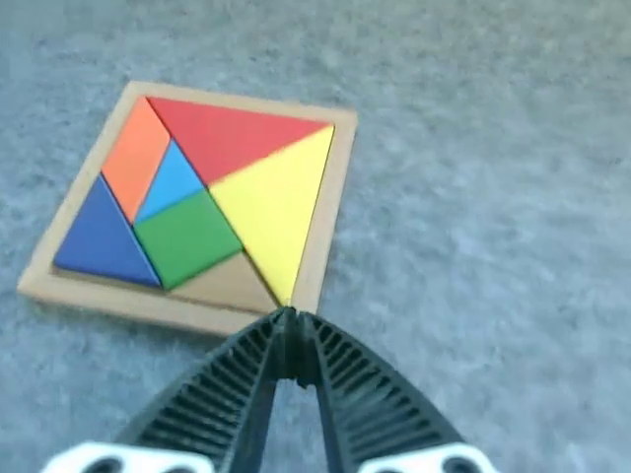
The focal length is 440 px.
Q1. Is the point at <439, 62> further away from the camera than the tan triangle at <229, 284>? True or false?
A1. True.

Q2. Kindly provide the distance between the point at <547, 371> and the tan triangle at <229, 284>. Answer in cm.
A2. They're about 13.4 centimetres apart.

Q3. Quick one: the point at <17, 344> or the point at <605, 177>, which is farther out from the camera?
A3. My answer is the point at <605, 177>.

